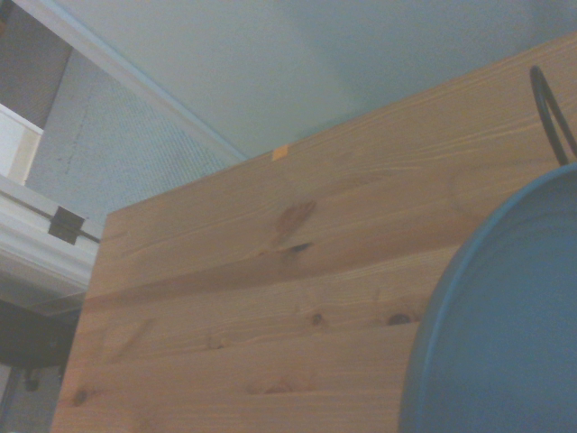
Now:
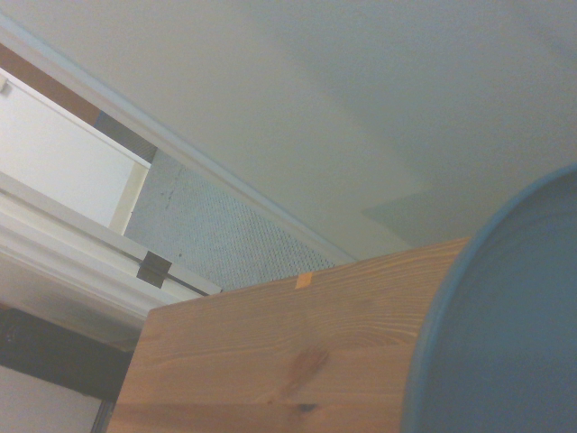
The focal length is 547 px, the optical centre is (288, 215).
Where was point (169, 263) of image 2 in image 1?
[82, 219]
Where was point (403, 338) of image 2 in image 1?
[386, 173]
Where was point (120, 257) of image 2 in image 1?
[28, 213]
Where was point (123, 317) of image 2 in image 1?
[34, 278]
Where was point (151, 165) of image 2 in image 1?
[43, 131]
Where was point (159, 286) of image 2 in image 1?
[72, 243]
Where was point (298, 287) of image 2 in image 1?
[275, 159]
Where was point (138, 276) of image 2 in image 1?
[49, 232]
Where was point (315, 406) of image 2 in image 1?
[308, 243]
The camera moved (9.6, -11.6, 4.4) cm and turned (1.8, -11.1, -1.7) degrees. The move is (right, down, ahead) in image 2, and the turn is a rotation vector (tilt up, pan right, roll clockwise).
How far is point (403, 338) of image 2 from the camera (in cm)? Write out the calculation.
In image 1: (386, 173)
Lens distortion: small
With the camera's turn undone = (386, 173) rotated by (-1.8, 11.1, 1.7) degrees = (502, 193)
Shift in y = 193 - 338 = -145 px
Pixels from centre = 193 - 215 = -22 px
Depth = (focal length · move down - pixels from centre · move ahead) / shift = (547 · (-11.6) - (-22) · 4.4) / (-145) = (-6345.2 - (-96.8)) / (-145) = -6248.4 / (-145) = 43.1 cm
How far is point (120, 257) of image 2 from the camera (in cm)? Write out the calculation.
In image 1: (28, 213)
Lens distortion: small
With the camera's turn undone = (28, 213) rotated by (-1.8, 11.1, 1.7) degrees = (148, 224)
Shift in y = 224 - 257 = -33 px
Pixels from centre = 224 - 215 = 9 px
Depth = (focal length · move down - pixels from centre · move ahead) / shift = (547 · (-11.6) - 9 · 4.4) / (-33) = (-6345.2 - 39.6) / (-33) = -6384.8 / (-33) = 193.5 cm
